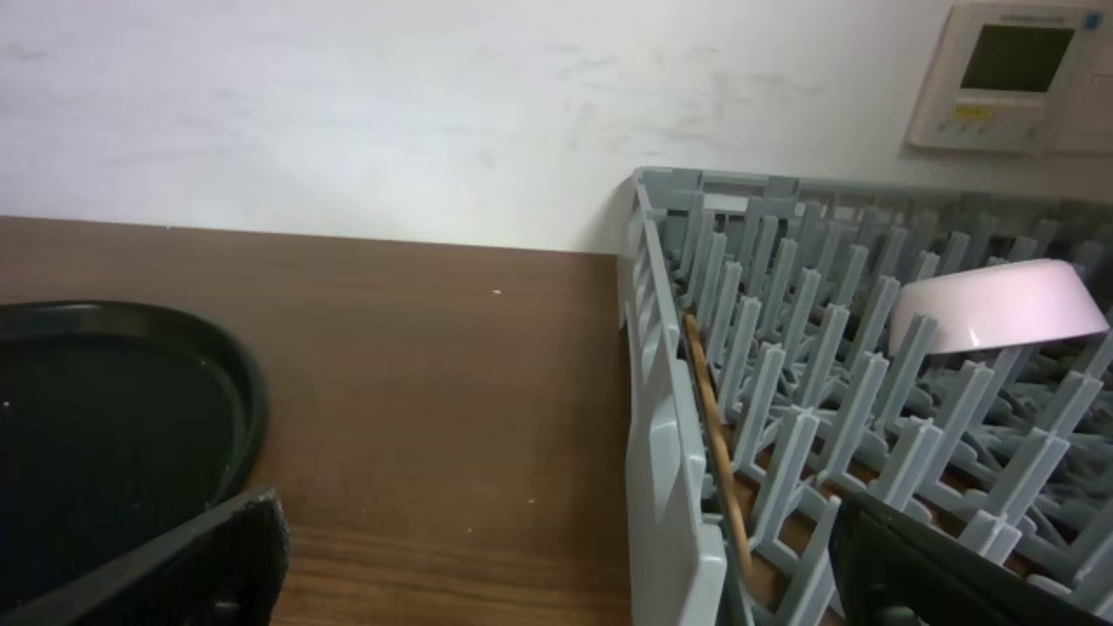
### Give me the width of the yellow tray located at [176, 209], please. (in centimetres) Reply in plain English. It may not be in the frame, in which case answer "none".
none

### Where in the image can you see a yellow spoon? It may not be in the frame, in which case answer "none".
none

